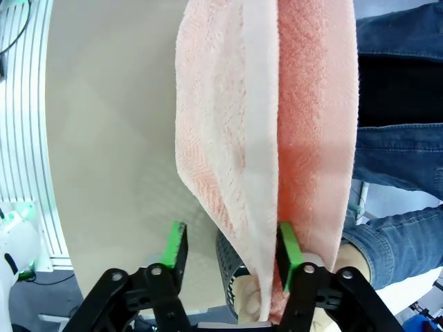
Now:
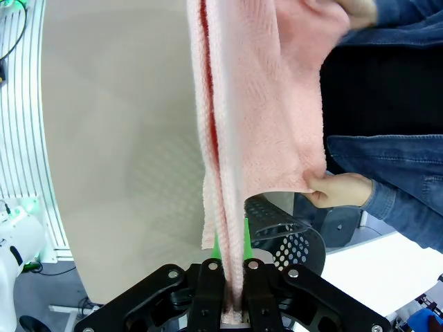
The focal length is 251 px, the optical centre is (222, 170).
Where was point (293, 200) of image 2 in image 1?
hidden
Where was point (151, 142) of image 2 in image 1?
[162, 146]
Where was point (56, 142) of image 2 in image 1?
[59, 142]
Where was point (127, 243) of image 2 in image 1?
[131, 252]
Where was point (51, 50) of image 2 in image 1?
[58, 44]
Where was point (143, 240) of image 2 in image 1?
[149, 249]
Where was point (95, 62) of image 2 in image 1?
[105, 59]
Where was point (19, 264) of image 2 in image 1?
[14, 273]
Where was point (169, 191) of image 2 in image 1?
[179, 197]
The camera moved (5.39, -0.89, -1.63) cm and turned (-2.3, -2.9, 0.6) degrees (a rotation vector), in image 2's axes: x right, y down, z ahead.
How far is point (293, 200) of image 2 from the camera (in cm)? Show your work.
Same point in image 1: hidden, so can't triangulate
Depth ≈ 63.4 cm
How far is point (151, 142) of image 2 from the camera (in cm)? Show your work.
Same point in image 1: (162, 146)
Lens distortion: small
Without the rotation = (162, 146) rotated by (2.3, 2.9, -0.6) degrees = (175, 137)
Parallax in x = 175 - 151 = 24 px
Pixels from centre = 175 - 222 = -47 px
Depth = (focal length * move right - pixels from centre * move ahead) / parallax = (251 * 5.39 - (-47) * (-1.63)) / 24 = (1352.89 - 76.61) / 24 = 1276.28 / 24 = 53.2 cm
